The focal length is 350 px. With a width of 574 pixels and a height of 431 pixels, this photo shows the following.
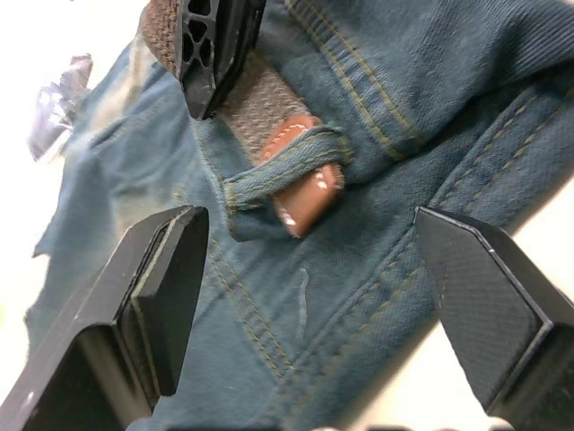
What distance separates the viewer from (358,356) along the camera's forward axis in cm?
10.7

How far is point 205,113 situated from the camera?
0.485 ft

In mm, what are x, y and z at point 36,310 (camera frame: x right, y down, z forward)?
(-200, 77, 282)

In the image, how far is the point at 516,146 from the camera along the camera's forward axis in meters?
0.096

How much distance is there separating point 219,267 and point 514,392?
0.118 metres

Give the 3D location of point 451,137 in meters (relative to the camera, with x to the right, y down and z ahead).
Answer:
(0.050, -0.023, 0.106)

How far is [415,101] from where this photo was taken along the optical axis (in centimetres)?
10.6

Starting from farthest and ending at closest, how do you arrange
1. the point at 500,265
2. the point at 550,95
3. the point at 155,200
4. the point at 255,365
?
1. the point at 155,200
2. the point at 255,365
3. the point at 550,95
4. the point at 500,265

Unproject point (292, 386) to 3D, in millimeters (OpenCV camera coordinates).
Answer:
(3, 57, 118)

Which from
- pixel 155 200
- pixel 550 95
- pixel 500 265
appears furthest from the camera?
pixel 155 200

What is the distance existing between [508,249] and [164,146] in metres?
0.201

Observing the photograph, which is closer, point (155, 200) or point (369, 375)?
point (369, 375)

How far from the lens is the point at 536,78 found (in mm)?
95

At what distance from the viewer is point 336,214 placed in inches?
4.86

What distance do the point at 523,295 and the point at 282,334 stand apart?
0.083 meters

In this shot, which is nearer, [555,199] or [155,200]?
[555,199]

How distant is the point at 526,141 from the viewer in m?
0.095

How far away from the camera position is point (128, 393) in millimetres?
63

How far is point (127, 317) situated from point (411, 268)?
0.076m

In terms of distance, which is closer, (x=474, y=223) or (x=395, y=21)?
(x=474, y=223)

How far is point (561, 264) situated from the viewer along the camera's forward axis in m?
0.083

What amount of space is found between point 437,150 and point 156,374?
0.313 feet
